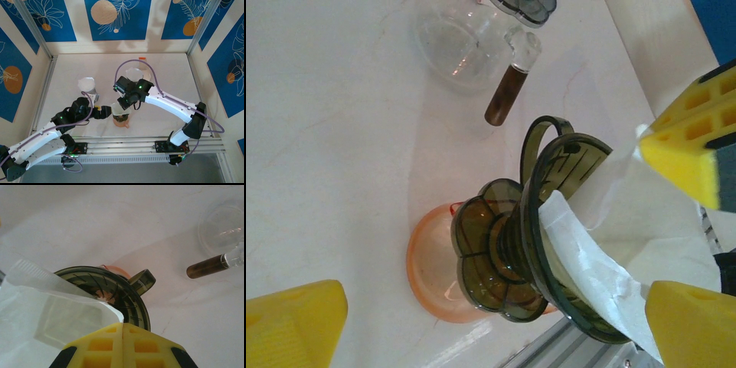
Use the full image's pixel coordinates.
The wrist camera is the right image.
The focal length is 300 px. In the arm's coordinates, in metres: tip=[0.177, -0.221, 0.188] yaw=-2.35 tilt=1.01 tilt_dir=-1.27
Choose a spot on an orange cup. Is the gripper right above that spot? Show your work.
Orange cup: pixel (430, 268)
Where the gripper would land: (359, 304)
Offset right in the image ≈ 0.052 m
Offset up in the image ≈ 0.029 m
Image right, in the arm's axes = (cos(yaw), sin(yaw)) = (cos(-2.35), sin(-2.35)) = (-0.703, -0.711)
Image up, in the arm's axes = (-sin(yaw), cos(yaw)) = (0.711, -0.703)
Move = offset right · image right + offset up · image up = 0.052 · (-0.703, -0.711) + 0.029 · (0.711, -0.703) = (-0.016, -0.057) m
Goal = tip + move = (0.177, -0.221) + (-0.016, -0.057) = (0.161, -0.278) m
Distance to move = √((-0.016)² + (-0.057)²) = 0.059 m
Lined up (within 0.02 m)? 0.059 ≥ 0.02, so no
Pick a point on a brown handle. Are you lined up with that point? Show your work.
Brown handle: pixel (507, 95)
Where the gripper would land: (359, 304)
Offset right in the image ≈ 0.091 m
Offset up in the image ≈ 0.187 m
Image right, in the arm's axes = (cos(yaw), sin(yaw)) = (cos(-2.35), sin(-2.35)) = (-0.703, -0.711)
Image up, in the arm's axes = (-sin(yaw), cos(yaw)) = (0.711, -0.703)
Move = offset right · image right + offset up · image up = 0.091 · (-0.703, -0.711) + 0.187 · (0.711, -0.703) = (0.069, -0.196) m
Goal = tip + move = (0.177, -0.221) + (0.069, -0.196) = (0.246, -0.417) m
Distance to move = √(0.069² + (-0.196)²) = 0.208 m
Lined up (within 0.02 m)? 0.208 ≥ 0.02, so no
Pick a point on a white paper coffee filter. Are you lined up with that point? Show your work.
White paper coffee filter: pixel (628, 238)
Where the gripper would land: (359, 304)
Offset right in the image ≈ 0.098 m
Offset up in the image ≈ 0.031 m
Image right, in the arm's axes = (cos(yaw), sin(yaw)) = (cos(-2.35), sin(-2.35)) = (-0.703, -0.711)
Image up, in the arm's axes = (-sin(yaw), cos(yaw)) = (0.711, -0.703)
Move = offset right · image right + offset up · image up = 0.098 · (-0.703, -0.711) + 0.031 · (0.711, -0.703) = (-0.047, -0.091) m
Goal = tip + move = (0.177, -0.221) + (-0.047, -0.091) = (0.130, -0.312) m
Distance to move = √((-0.047)² + (-0.091)²) = 0.102 m
Lined up (within 0.02 m)? 0.102 ≥ 0.02, so no
